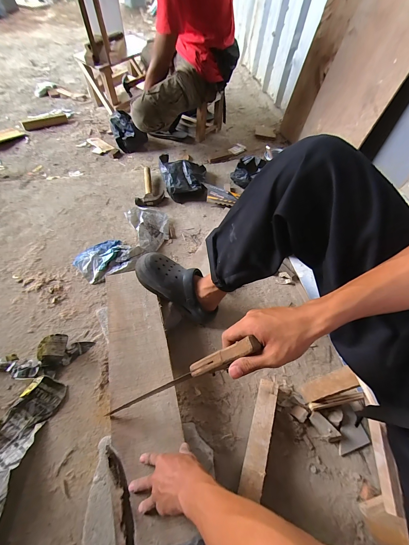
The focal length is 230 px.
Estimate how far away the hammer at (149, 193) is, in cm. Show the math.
Edges: (148, 166), (148, 207)
True size parallel to the image plane: about 17.8 cm
Size in pixels = 207 - 166 = 41 px
Depth = focal length * true size / size in pixels = 230 * 17.8 / 41 = 99.9 cm
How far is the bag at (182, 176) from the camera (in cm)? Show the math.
Edges: (182, 159), (182, 203)
True size parallel to the image plane: about 19.5 cm
Size in pixels = 203 - 159 = 44 px
Depth = focal length * true size / size in pixels = 230 * 19.5 / 44 = 101.9 cm
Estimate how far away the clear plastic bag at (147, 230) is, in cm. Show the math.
Edges: (147, 208), (147, 252)
True size parallel to the image plane: about 16.8 cm
Size in pixels = 252 - 208 = 44 px
Depth = focal length * true size / size in pixels = 230 * 16.8 / 44 = 87.8 cm
